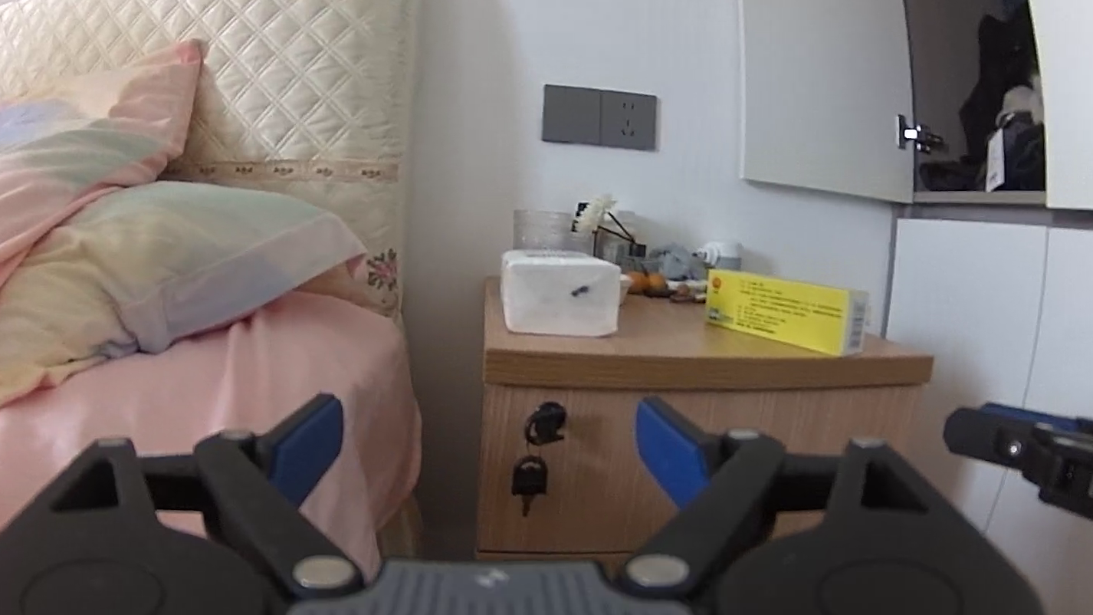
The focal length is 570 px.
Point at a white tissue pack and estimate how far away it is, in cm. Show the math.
Pixel: (562, 293)
Edges: (500, 289), (620, 296)
Apparent size = √((620 - 500)² + (296 - 289)²) = 120 px
Real size ≈ 9.2 cm
Depth = focal length × real size / apparent size = 570 × 9.2 / 120 = 43.7 cm
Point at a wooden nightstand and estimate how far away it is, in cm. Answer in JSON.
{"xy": [728, 379], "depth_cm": 38.5}
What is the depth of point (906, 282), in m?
0.780
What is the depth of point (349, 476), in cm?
36.9
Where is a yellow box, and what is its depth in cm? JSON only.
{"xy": [805, 314], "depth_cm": 41.7}
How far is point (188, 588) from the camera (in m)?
0.051
